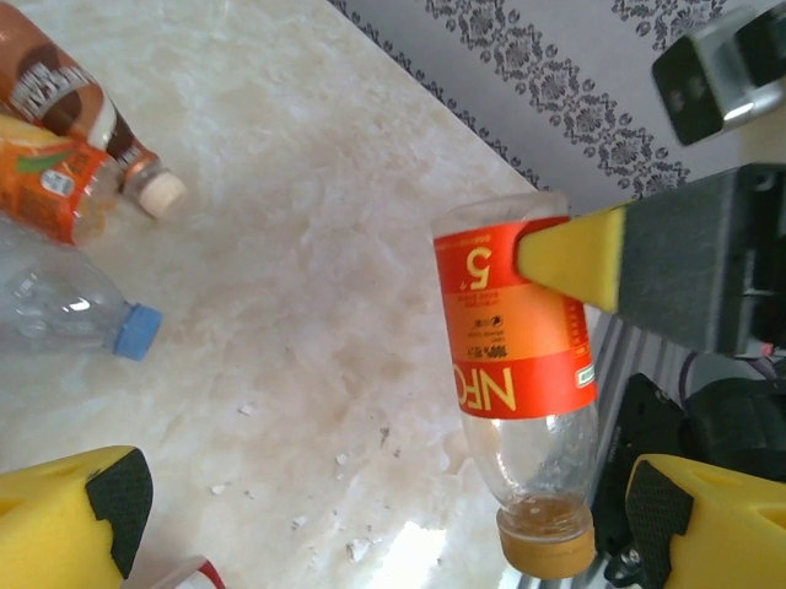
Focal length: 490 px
<question>How far to the left or right of where the gripper is pointing is the label located at x=520, y=340? No need to be exact.</question>
<answer>It's 50 mm right.</answer>
<question>Along the approach axis, how far is the label located at x=520, y=340 ahead of the jaws? No need to be exact.</question>
<answer>Close to 89 mm.</answer>
